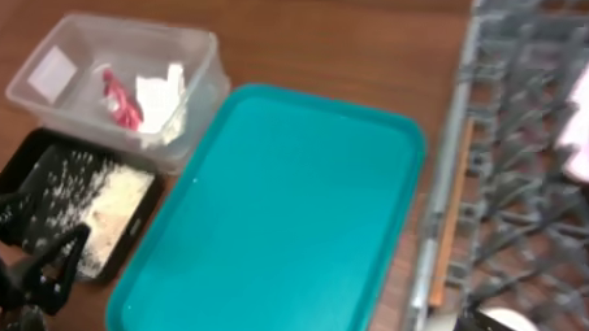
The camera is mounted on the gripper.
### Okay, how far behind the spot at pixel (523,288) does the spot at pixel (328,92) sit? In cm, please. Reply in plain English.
Approximately 17.8cm.

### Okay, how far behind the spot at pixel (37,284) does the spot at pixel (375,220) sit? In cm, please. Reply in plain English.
Approximately 17.9cm.

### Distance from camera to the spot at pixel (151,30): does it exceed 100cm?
no

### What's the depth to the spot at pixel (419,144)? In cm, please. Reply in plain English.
About 55.9cm from the camera.

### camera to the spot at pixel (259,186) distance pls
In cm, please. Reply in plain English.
About 57.8cm.

